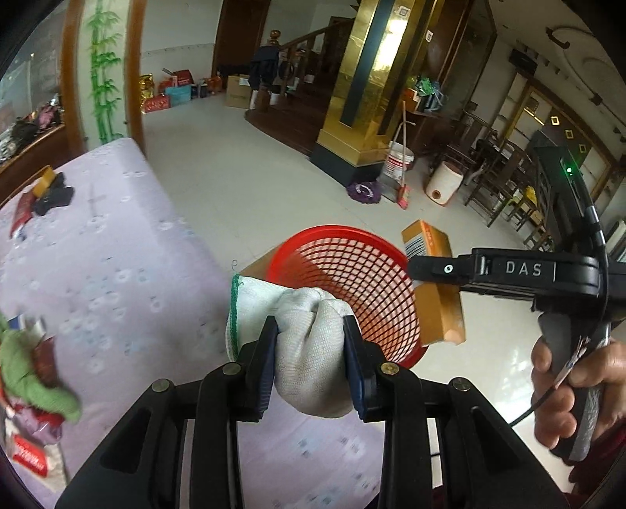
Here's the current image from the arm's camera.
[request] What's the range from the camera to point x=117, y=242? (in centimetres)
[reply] Somewhere near 26.0 centimetres.
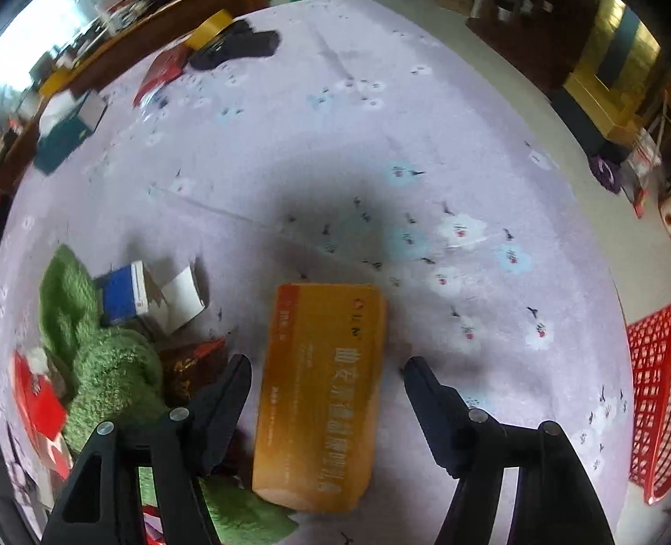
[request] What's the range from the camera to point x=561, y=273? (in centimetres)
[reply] Somewhere near 12.3 centimetres.
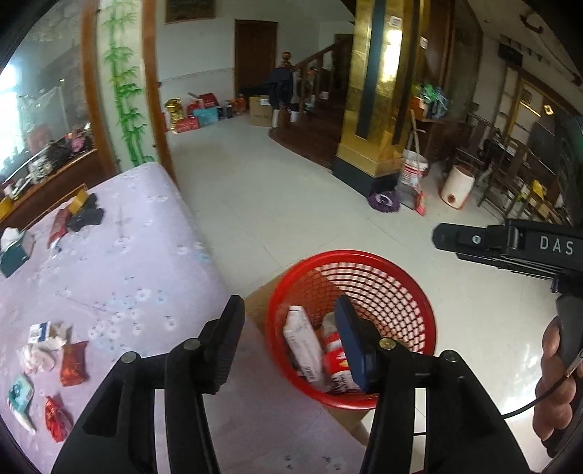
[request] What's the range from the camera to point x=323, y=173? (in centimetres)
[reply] Somewhere near 210.2 centimetres.
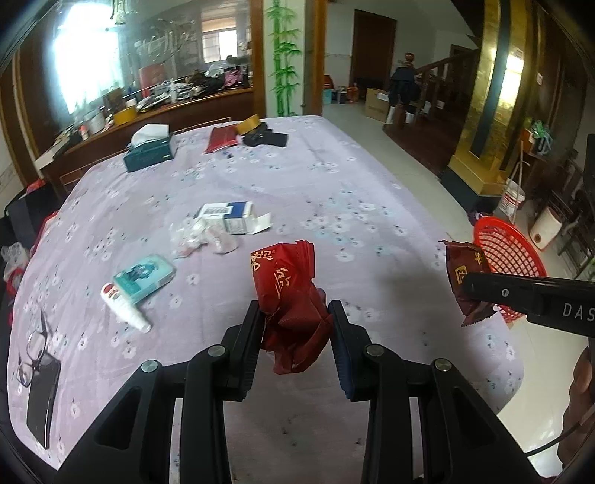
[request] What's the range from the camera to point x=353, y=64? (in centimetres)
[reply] Somewhere near 330.3 centimetres.
